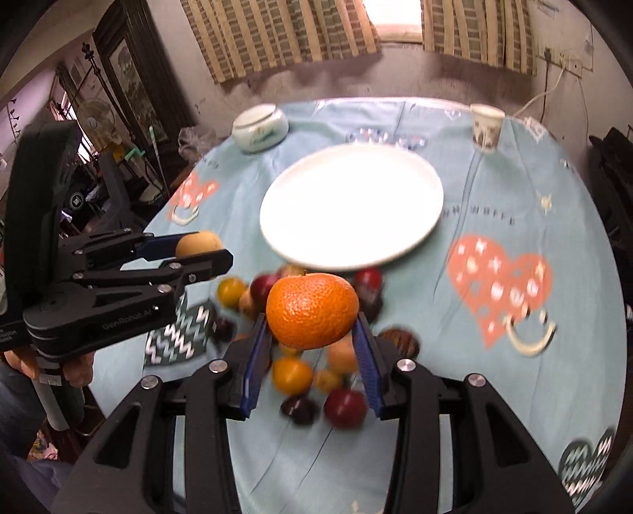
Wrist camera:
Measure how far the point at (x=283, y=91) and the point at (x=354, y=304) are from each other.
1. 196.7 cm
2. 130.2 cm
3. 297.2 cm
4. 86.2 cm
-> 2.
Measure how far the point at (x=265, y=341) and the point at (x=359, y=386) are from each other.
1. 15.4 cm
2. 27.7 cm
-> 1.
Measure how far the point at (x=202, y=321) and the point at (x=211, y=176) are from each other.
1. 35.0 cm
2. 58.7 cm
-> 1.
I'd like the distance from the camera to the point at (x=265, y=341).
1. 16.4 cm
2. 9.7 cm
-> 2.
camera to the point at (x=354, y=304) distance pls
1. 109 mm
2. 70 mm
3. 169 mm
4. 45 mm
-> 1.
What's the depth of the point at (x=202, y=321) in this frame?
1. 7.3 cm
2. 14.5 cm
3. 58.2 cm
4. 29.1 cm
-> 4.
